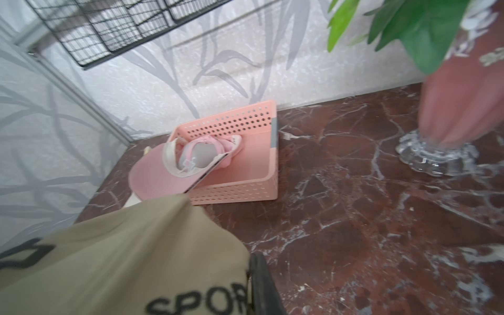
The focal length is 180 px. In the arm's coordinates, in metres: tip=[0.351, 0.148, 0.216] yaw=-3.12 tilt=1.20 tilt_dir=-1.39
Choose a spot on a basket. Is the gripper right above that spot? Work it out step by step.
Basket: at (252, 187)
Spot straight below the gripper: (247, 259)
Offset right in the picture ≈ -0.055 m (measured in the arm's xy plane; from this camera angle, the point appears right of the landing spot)
Offset up in the picture ≈ 0.145 m
Picture right, in the arm's axes = (cos(yaw), sin(yaw)) = (cos(-3.12), sin(-3.12)) = (-1.000, -0.022)
Picture up, in the arm's axes = (-sin(yaw), cos(yaw)) = (0.022, -1.000)
Move = offset right × picture right + offset up × picture up = -0.055 × (-1.000, -0.022) + 0.145 × (0.022, -1.000) = (0.058, -0.144) m
Goal = tip + move = (0.351, 0.148) + (0.058, -0.144) = (0.409, 0.004) m
Length of the move = √(0.058² + (-0.144)²) = 0.155 m
Lined up (within 0.02 m)? 0.155 ≥ 0.02, so no
